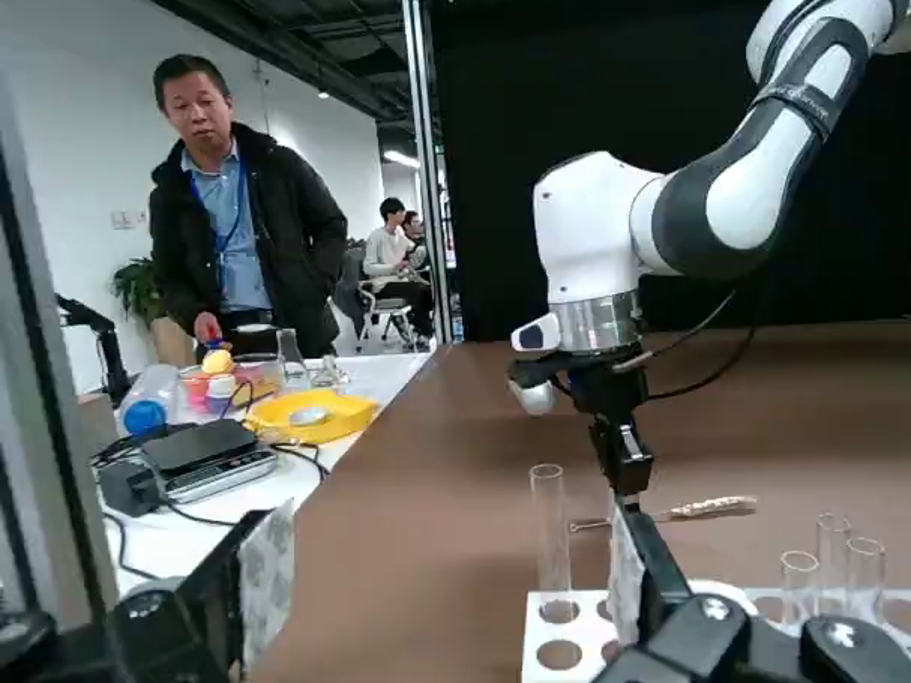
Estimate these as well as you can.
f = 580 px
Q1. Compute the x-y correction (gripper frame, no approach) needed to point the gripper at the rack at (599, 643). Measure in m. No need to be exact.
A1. Right 0.07 m, then down 0.13 m.

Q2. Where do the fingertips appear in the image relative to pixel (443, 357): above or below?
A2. Below.

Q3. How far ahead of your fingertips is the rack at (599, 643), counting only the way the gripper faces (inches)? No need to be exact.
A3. 5 in.

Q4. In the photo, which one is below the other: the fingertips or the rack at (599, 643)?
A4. The rack at (599, 643).

